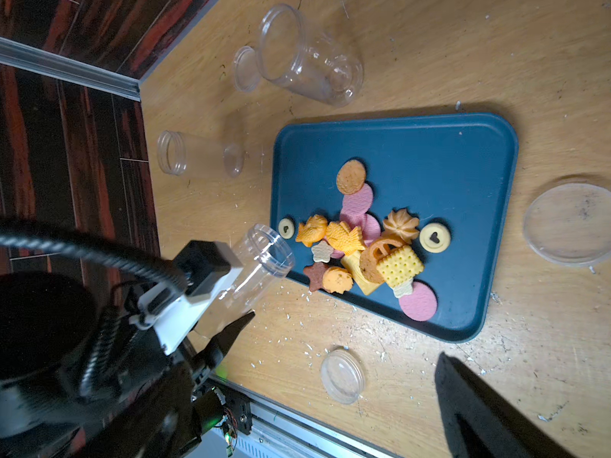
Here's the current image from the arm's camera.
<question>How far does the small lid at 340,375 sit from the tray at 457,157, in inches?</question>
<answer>12.1 in.</answer>
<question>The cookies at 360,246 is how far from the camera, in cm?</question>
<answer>31.4 cm.</answer>
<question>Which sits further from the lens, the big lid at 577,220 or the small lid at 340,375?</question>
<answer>The small lid.</answer>
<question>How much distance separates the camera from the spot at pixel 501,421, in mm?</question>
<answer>67 mm.</answer>
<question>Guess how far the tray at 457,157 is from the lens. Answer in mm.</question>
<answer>259 mm.</answer>
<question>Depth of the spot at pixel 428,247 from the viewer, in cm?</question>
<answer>27.9 cm.</answer>
